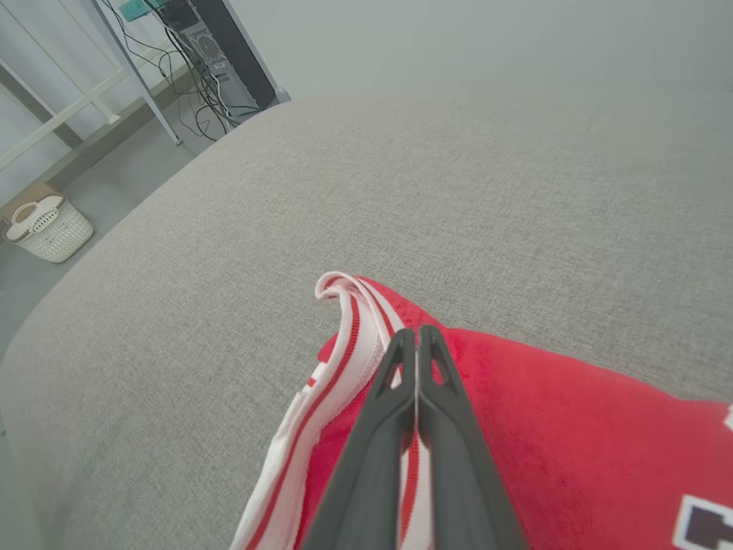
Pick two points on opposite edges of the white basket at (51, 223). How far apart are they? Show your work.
Real span ~ 21.6 cm
Endpoints: (25, 249), (72, 204)
Apparent span = sqrt((72 - 25)**2 + (249 - 204)**2) = 65 px
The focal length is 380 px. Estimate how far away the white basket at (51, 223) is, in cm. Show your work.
Distance = focal length * real span / apparent span = 380 * 21.6 / 65 = 126.3 cm
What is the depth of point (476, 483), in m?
0.058
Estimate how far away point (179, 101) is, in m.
1.563
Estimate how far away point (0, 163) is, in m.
1.509
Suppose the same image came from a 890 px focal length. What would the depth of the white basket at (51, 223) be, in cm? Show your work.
Distance = focal length * real span / apparent span = 890 * 21.6 / 65 = 295.8 cm
